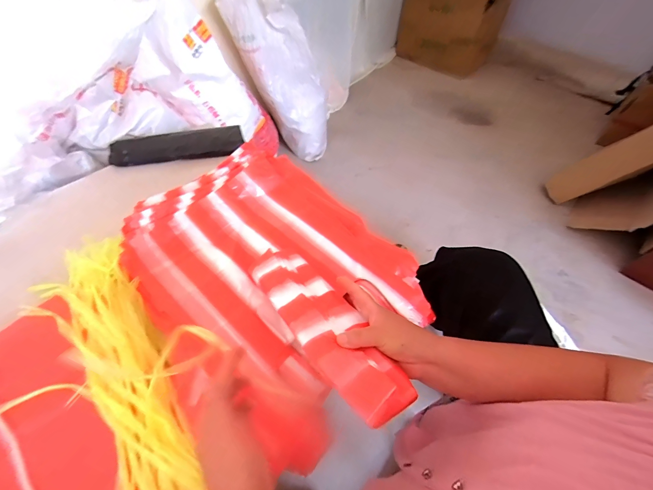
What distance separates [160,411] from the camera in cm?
41.9

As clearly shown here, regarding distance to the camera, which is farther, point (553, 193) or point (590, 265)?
point (553, 193)

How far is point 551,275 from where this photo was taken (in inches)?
43.22

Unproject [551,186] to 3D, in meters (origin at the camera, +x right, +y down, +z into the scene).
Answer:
(0.951, -0.245, 1.230)

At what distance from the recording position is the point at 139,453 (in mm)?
386

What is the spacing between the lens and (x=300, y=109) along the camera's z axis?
51.67 inches

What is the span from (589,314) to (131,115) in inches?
64.05

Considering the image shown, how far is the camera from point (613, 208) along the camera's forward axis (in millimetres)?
1081

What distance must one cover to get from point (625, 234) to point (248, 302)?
132.6cm

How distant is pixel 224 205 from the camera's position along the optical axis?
578 millimetres

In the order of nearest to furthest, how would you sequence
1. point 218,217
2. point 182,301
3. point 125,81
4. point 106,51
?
point 182,301, point 218,217, point 106,51, point 125,81

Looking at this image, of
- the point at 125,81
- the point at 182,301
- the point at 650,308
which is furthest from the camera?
the point at 650,308

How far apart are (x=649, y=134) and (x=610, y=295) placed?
1.914ft

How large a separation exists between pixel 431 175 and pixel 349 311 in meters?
1.376

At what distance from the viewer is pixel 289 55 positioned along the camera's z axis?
114.0cm

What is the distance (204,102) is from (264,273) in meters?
0.850

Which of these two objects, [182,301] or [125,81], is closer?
[182,301]

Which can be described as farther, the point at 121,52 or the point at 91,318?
the point at 121,52

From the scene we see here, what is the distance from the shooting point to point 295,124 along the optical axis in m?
1.333

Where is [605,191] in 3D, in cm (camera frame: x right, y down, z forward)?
(114.0, -21.9, 118.9)

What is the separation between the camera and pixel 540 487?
0.223 metres

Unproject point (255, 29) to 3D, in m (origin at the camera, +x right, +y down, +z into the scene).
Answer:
(-0.249, -0.760, 1.027)

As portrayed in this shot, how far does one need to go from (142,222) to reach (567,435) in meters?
0.633
